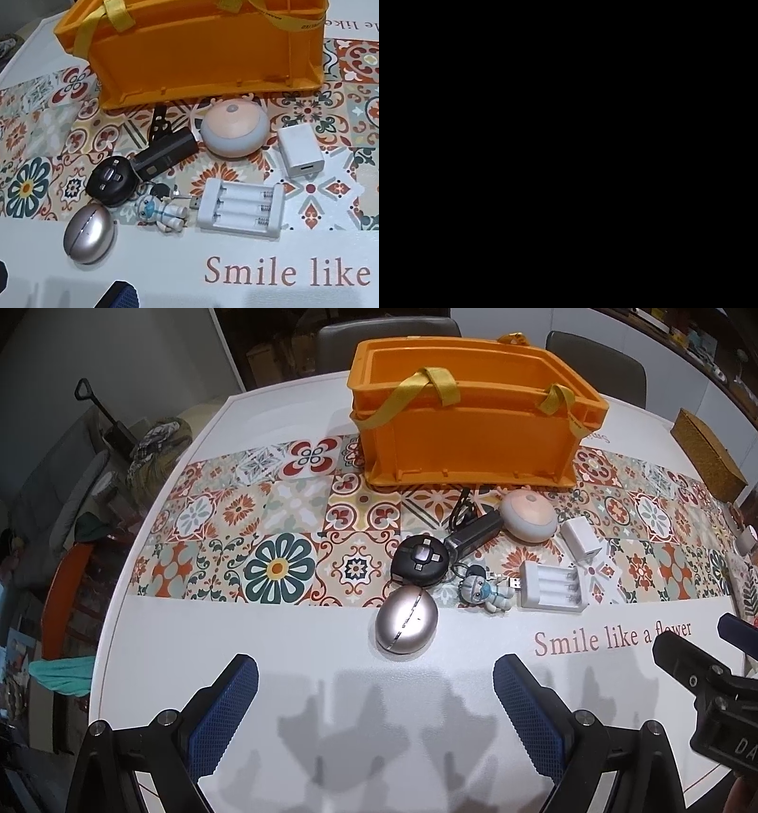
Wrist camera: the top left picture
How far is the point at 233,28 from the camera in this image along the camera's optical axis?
29.0cm

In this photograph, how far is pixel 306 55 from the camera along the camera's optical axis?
312 mm

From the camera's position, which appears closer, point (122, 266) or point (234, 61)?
point (122, 266)

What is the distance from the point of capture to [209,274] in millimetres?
259

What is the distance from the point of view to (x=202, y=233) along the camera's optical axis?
0.929 ft

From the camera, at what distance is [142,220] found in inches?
12.22

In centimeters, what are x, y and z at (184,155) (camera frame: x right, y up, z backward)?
(-0.6, -0.2, -33.2)

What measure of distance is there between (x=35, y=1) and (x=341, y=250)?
196.8 centimetres

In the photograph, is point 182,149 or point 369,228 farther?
point 182,149

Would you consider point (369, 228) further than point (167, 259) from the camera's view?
No

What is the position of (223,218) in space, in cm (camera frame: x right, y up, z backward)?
(3.0, -5.9, -27.6)

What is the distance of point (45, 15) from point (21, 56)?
3.840 feet

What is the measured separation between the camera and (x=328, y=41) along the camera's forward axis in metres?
0.396

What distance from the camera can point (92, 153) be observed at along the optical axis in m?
0.388

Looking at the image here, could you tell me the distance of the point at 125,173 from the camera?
32.0 cm

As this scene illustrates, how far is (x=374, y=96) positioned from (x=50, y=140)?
1.460 feet

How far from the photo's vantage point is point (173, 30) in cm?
30.1

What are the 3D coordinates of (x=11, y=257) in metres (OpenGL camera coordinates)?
(-0.241, -0.120, -0.340)

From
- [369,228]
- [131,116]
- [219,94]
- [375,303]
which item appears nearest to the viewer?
[375,303]

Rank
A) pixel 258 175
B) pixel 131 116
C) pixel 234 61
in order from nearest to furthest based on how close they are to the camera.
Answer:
pixel 258 175 → pixel 234 61 → pixel 131 116

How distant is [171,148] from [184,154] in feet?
0.065

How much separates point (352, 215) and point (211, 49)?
0.732 feet

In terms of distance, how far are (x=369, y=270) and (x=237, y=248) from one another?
12.1 centimetres
